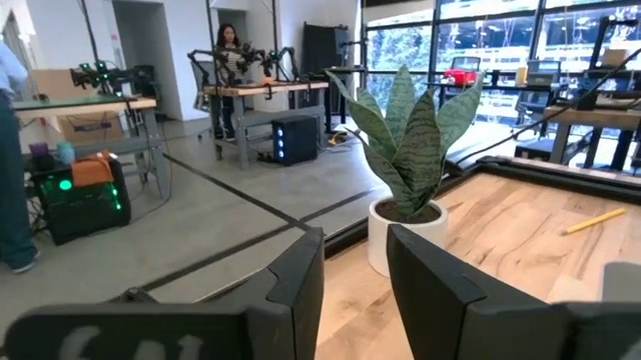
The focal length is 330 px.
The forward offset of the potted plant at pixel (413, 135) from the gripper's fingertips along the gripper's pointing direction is 214mm.
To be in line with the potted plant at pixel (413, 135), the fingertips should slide 75mm to the right.
